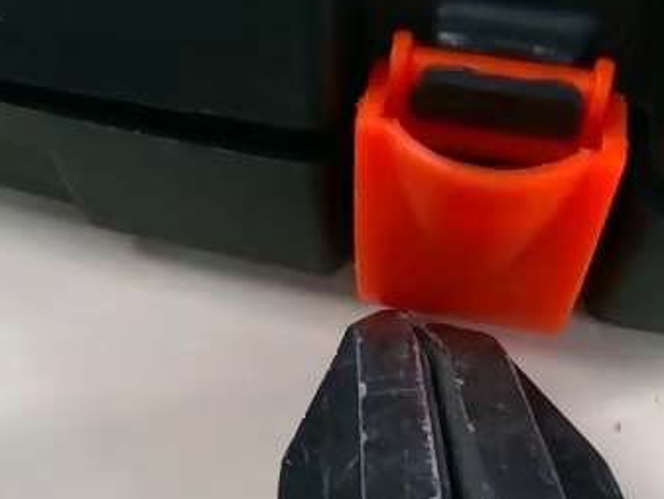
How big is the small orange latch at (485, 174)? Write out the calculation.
Actual size ≈ 3.0 cm
Opposite edges: (467, 321), (501, 59)
Apparent size = √((501 − 467)² + (321 − 59)²) = 264 px
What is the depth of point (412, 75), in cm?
7.7
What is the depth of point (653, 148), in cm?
7.8
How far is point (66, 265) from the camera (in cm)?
11.1
